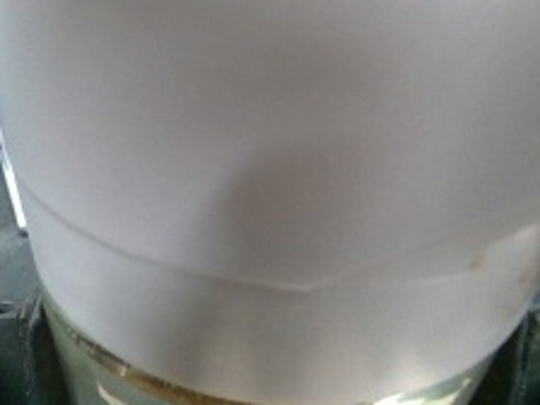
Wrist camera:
Question: Checking: how far is pixel x=208, y=341 from my camera right now (inches)? A rough figure will do. Reply in plain English.
Answer: The distance between the camera and pixel x=208, y=341 comes out to 2 inches.

Question: Range to the jar located at x=295, y=184 (inches)? A rough figure will do. Reply in plain English.
Answer: The distance between the lens and the jar located at x=295, y=184 is 2 inches.

Question: So how far away from us is pixel x=126, y=220 in this picture (inches)? A rough figure will do. Reply in plain English.
Answer: The scene depth at pixel x=126, y=220 is 2 inches.

Question: How far does the camera sit from pixel x=198, y=131 (inches)? A rough figure will do. Reply in plain English.
Answer: Along the camera's viewing axis, pixel x=198, y=131 is 2 inches out.

Question: Give me the depth of pixel x=121, y=133. Use inches. A rough figure will do. Reply in plain English.
Answer: Judging by eye, pixel x=121, y=133 is 2 inches from the camera.

Question: What's the straight distance from the jar located at x=295, y=184 over to pixel x=480, y=314 (inches)? A rough figure will do. Reply in plain English.
Answer: A straight line from the jar located at x=295, y=184 to pixel x=480, y=314 would be 1 inch long.

Question: I need to know if pixel x=326, y=386 is closer than 1 inch to the camera. Answer yes or no.
Answer: No

